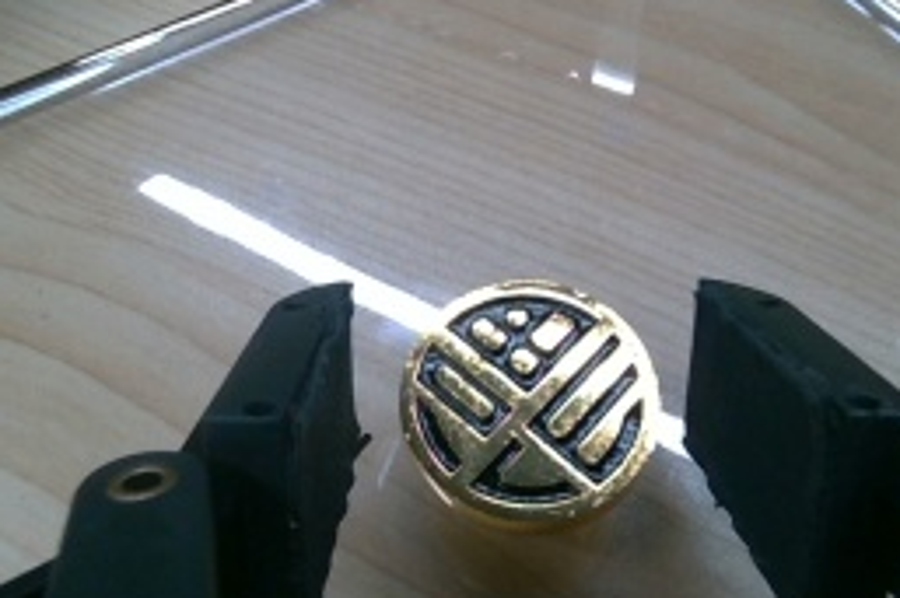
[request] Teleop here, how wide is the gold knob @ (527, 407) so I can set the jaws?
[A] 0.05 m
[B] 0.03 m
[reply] [B]
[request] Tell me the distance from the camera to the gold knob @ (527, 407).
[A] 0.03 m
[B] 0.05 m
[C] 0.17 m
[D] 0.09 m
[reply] [D]
